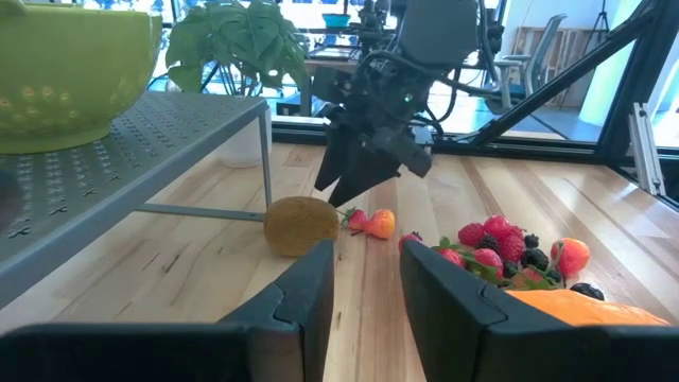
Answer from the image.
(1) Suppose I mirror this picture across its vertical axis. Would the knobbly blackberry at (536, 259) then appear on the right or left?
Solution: Left
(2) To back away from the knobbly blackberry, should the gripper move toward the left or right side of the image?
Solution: Left
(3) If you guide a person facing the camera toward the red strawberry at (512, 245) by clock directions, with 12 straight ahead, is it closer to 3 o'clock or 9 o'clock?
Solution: 9 o'clock
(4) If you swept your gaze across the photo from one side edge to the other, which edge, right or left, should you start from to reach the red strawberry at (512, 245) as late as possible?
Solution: Left
